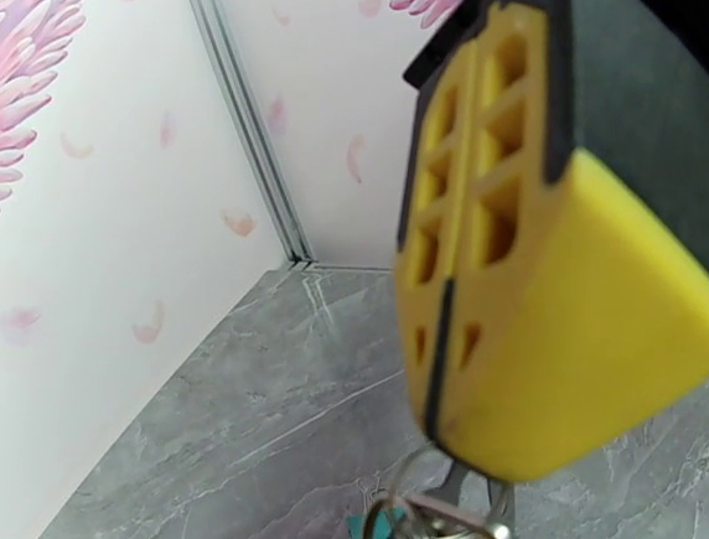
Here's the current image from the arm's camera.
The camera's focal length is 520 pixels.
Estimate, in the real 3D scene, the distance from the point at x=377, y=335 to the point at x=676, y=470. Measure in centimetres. 38.7 cm.
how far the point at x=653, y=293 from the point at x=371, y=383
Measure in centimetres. 53.5 cm.
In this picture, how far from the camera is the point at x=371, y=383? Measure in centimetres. 56.7 cm.
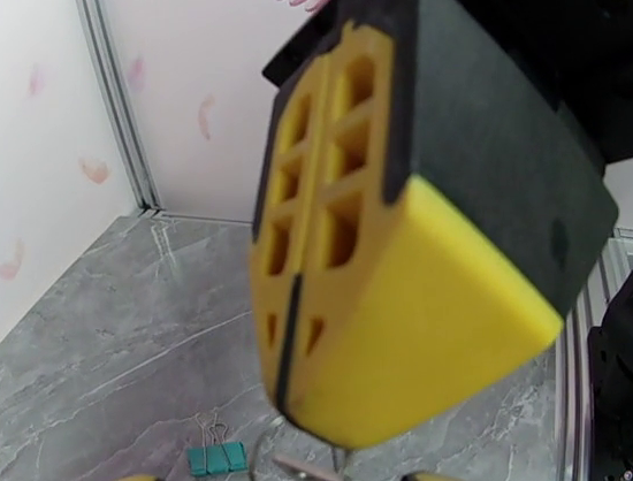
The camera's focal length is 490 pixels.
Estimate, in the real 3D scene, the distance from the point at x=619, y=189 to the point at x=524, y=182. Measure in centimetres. 67.4 cm.
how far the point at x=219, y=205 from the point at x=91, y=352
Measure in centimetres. 37.7 cm.
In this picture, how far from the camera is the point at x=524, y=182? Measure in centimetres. 6.1 cm.
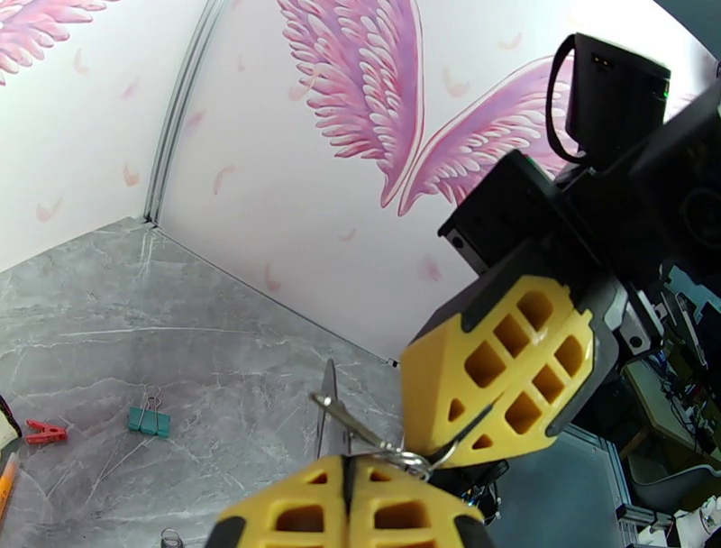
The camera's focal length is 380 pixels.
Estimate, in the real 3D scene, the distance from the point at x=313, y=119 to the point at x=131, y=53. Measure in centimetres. 39.7 cm.
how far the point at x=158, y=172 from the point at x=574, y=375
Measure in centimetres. 89.3 cm.
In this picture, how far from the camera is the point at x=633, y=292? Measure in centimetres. 12.0 cm.
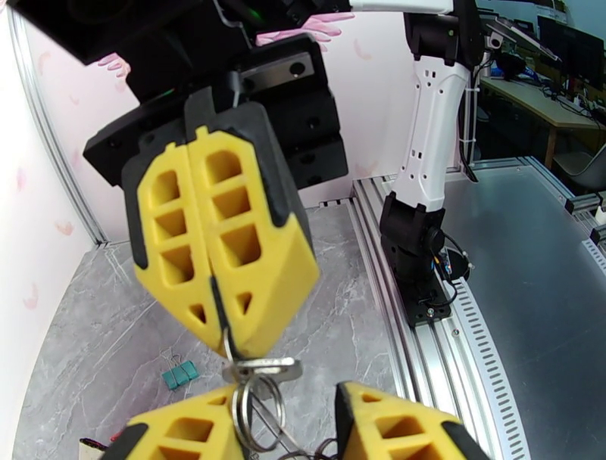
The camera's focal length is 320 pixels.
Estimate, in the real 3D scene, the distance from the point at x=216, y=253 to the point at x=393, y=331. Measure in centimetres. 39.8 cm.
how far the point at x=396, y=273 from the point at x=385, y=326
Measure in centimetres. 9.1 cm.
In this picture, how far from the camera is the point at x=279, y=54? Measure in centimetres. 10.0 cm.
